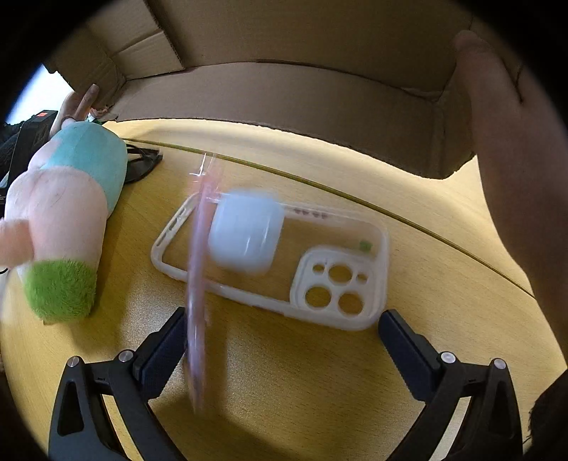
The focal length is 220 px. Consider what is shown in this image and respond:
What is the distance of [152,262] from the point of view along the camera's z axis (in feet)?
0.444

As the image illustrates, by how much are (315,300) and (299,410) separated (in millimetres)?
62

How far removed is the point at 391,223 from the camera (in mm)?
153

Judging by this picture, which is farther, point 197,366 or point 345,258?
point 345,258

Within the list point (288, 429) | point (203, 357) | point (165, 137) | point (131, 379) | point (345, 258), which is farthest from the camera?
point (165, 137)

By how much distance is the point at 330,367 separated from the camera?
3.85 inches

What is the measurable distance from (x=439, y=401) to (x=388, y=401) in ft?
0.173

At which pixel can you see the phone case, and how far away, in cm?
[270, 298], 11.9 cm

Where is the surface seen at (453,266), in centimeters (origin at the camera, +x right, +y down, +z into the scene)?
(12.7, 1.5, 12.9)

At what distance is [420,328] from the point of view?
106mm

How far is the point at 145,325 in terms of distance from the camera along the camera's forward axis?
0.356 ft

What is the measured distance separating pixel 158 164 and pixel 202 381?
0.232m

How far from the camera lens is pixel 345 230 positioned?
0.486ft

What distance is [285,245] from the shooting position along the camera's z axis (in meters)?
0.142

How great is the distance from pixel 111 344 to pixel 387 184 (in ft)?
0.820

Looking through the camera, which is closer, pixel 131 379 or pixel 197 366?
pixel 131 379

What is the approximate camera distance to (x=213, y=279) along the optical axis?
0.421 feet

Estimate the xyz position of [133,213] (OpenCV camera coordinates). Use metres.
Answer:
(-0.141, -0.030, 0.166)
